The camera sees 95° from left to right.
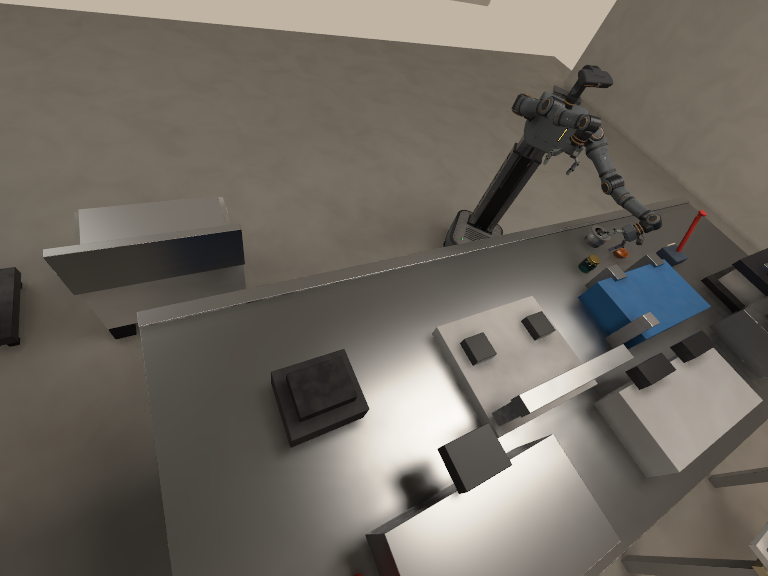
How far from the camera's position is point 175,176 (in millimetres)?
2711

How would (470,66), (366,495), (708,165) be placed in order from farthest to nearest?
(470,66) → (708,165) → (366,495)

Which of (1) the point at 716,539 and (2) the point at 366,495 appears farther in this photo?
(1) the point at 716,539

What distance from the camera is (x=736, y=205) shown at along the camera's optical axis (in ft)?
14.73

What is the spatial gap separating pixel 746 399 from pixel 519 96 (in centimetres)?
179.0

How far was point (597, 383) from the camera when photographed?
1.53 m

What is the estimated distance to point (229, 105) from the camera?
3.38 meters

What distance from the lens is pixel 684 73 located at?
15.265ft

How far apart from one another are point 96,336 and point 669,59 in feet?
22.82

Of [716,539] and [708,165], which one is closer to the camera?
[716,539]

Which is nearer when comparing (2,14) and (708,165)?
(2,14)

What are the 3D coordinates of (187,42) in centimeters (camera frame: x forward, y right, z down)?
(382.3, -212.5, -265.5)

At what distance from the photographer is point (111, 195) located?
2.47m

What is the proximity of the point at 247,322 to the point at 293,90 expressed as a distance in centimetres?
342.1

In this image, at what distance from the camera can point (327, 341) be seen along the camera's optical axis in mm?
1322

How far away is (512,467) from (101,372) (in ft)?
6.60

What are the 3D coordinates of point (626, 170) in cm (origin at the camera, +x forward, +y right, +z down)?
(476.0, 326.5, -158.2)

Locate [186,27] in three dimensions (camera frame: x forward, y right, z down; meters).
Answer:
(3.995, -2.232, -2.943)

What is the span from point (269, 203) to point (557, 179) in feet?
10.83

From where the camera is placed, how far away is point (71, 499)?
1.53 m

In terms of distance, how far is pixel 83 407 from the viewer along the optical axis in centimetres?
172.9

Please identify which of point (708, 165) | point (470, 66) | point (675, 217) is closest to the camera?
point (675, 217)

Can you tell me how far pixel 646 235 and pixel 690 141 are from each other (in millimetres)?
3783
